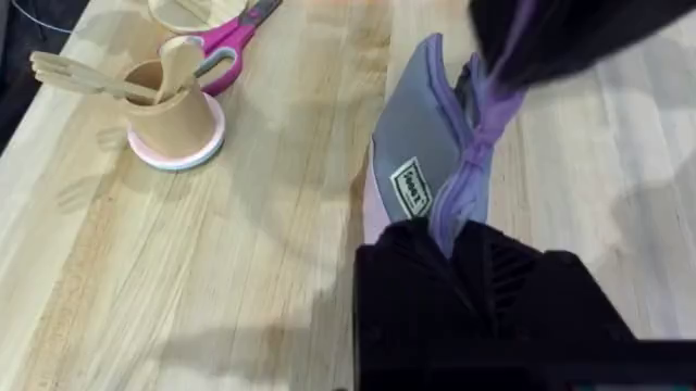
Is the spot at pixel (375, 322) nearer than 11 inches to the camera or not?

Yes

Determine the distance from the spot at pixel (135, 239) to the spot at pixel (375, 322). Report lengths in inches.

9.9 inches

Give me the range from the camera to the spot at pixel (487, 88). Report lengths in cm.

17.4 centimetres

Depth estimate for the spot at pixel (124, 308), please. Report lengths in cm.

28.7 centimetres

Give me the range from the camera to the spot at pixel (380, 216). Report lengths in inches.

8.6 inches

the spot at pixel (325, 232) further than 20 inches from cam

No

